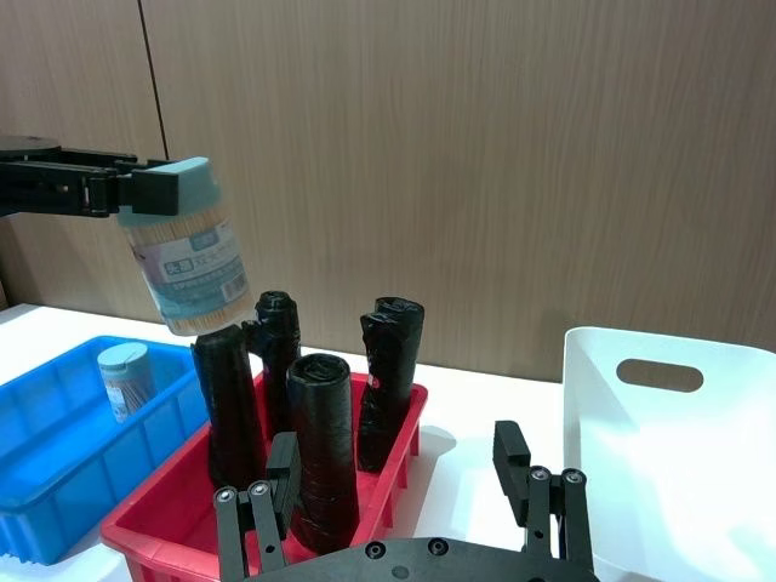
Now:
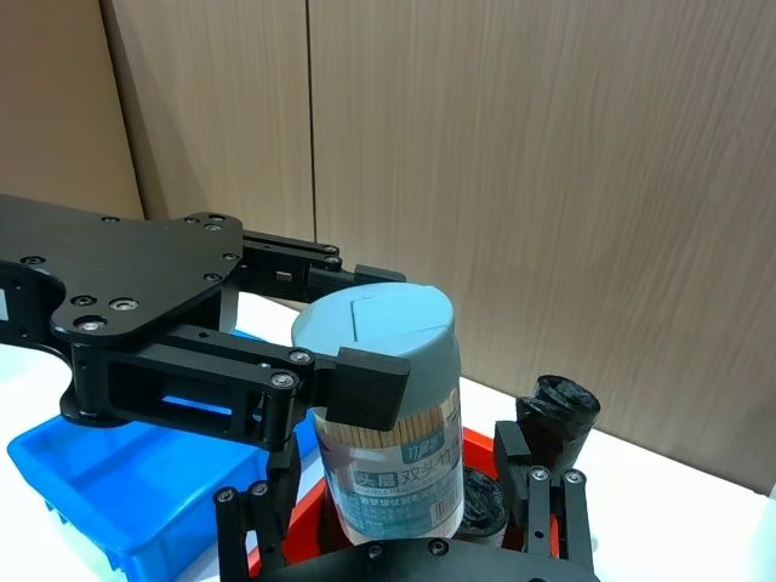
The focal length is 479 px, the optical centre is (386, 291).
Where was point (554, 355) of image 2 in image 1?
hidden
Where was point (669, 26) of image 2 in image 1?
[432, 38]
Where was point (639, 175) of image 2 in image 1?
[437, 150]
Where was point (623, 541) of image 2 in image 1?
[476, 437]
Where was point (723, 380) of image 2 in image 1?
[529, 301]
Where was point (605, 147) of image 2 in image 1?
[409, 132]
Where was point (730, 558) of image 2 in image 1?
[553, 430]
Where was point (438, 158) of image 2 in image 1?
[283, 160]
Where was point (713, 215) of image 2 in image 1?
[492, 172]
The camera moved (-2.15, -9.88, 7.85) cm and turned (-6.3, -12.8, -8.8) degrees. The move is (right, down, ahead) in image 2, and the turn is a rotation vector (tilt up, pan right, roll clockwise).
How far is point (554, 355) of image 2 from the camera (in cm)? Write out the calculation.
Same point in image 1: hidden, so can't triangulate
Estimated depth ≈ 54.5 cm
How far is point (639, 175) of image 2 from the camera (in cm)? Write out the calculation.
Same point in image 1: (437, 150)
Lens distortion: small
Without the rotation = (437, 150) rotated by (6.3, 12.8, 8.8) degrees = (582, 100)
Disparity in y = 100 - 175 = -75 px
Pixels from centre = 100 - 291 = -191 px
Depth = (focal length * move down - pixels from centre * move ahead) / disparity = (479 * (-9.88) - (-191) * 7.85) / (-75) = (-4732.52 - (-1499.35)) / (-75) = -3233.17 / (-75) = 43.1 cm
